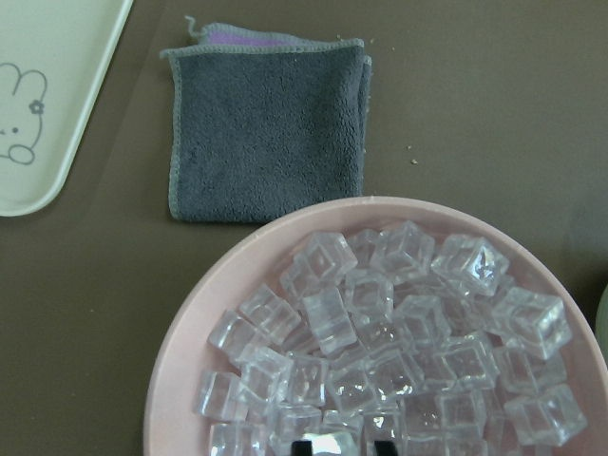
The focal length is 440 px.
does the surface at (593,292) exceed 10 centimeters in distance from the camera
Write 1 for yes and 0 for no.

1

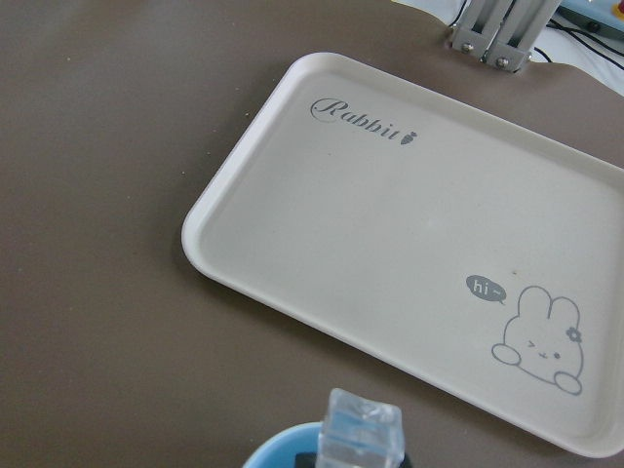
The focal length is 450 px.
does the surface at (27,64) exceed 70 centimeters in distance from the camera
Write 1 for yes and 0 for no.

0

